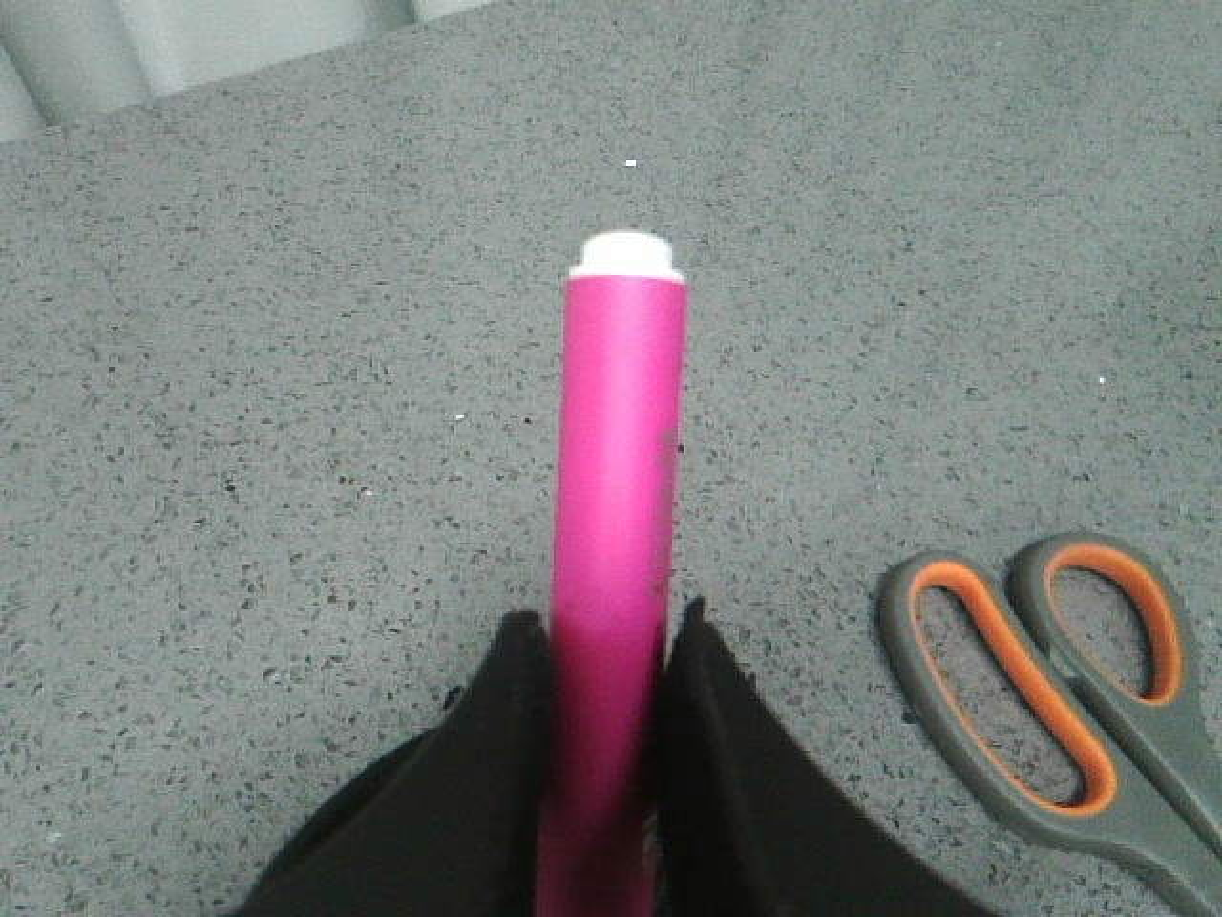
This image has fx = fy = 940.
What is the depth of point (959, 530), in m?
0.264
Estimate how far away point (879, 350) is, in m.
0.305
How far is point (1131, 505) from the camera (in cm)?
27.3
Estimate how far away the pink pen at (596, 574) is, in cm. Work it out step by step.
True size ~ 1.3 cm
Edge pixels: (555, 572), (667, 578)
Size in the image = sqrt((667 - 555)**2 + (578 - 572)**2) = 112 px
Depth = focal length * true size / size in the image = 940 * 1.3 / 112 = 10.9 cm
